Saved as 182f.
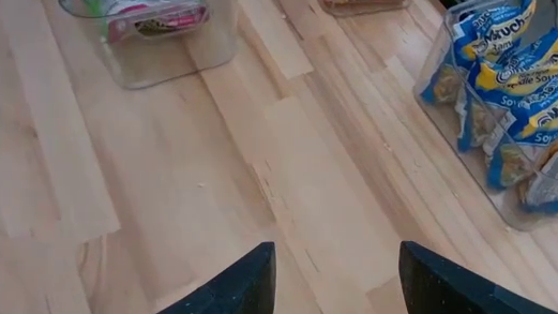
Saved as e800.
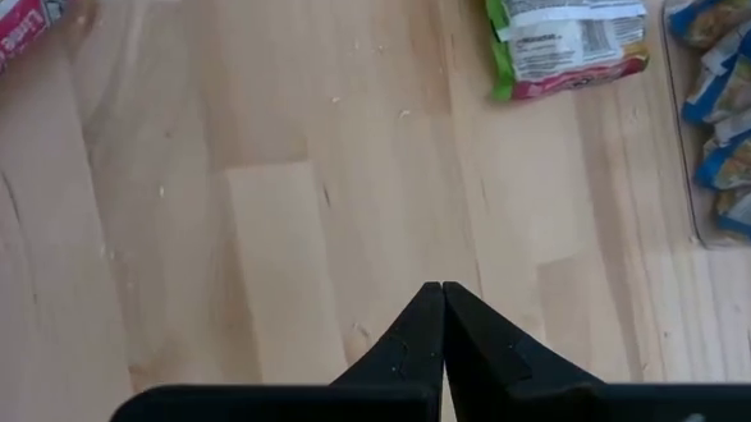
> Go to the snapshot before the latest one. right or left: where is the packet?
right
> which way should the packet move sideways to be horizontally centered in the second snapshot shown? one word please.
left
